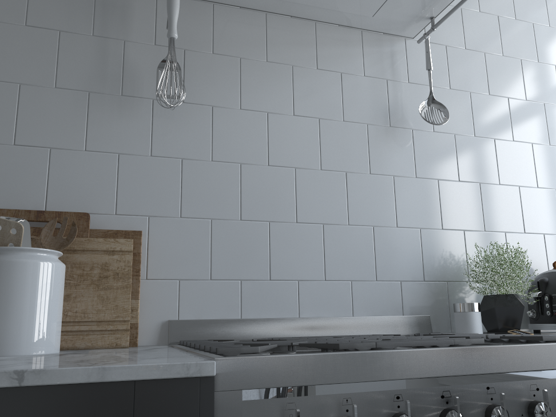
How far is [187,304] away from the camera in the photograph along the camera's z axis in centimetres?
133

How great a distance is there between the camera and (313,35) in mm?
1634

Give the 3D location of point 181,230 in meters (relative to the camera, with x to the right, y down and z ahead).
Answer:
(-0.26, 0.06, 1.37)

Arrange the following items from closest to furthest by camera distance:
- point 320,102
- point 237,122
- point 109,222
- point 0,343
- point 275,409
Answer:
point 275,409 → point 0,343 → point 109,222 → point 237,122 → point 320,102

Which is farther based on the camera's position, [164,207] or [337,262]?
[337,262]

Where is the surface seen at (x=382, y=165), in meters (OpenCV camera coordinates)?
(0.33, -0.14, 1.61)

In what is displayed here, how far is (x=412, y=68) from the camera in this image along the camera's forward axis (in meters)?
1.73

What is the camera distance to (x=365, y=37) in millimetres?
1698

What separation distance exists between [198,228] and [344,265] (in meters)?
0.44

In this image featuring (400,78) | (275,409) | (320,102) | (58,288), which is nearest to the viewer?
(275,409)

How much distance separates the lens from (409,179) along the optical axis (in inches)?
64.2

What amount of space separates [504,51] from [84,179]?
60.9 inches

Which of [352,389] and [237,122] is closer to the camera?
[352,389]

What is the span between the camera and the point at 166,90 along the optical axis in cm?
136

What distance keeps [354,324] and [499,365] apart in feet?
1.95

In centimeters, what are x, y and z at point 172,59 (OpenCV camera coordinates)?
(-29, -40, 138)

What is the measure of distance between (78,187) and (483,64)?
1444 millimetres

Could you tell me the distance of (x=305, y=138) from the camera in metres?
1.55

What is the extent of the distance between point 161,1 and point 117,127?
416mm

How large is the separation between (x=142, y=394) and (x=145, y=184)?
0.77 m

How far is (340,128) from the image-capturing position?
1.59 metres

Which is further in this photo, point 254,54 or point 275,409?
point 254,54

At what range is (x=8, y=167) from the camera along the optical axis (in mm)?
1267
